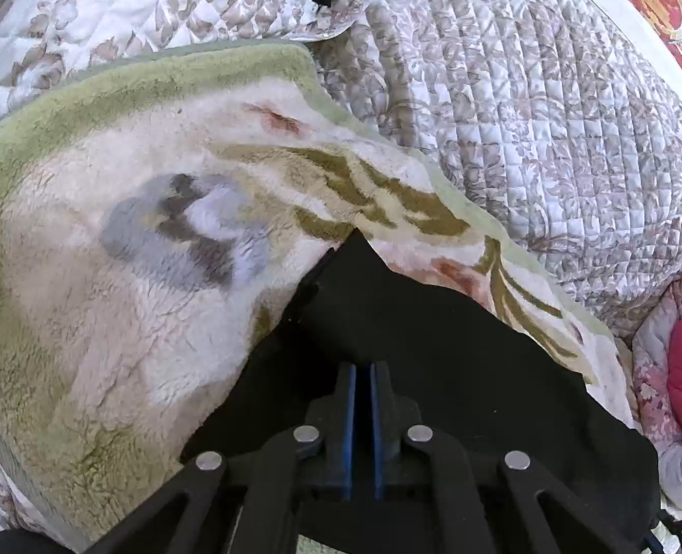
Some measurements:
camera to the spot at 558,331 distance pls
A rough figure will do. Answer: 33 centimetres.
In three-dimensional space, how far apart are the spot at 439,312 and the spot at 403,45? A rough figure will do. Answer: 37 centimetres.
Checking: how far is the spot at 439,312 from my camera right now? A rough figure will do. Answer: 22 centimetres.
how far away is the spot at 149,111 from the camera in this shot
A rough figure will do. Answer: 16 centimetres.
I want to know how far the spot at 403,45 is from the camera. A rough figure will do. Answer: 34 centimetres.
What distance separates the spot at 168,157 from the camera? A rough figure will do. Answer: 17 centimetres.
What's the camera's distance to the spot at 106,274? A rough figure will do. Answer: 11 centimetres.
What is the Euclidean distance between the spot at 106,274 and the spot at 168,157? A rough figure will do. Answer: 10 centimetres.
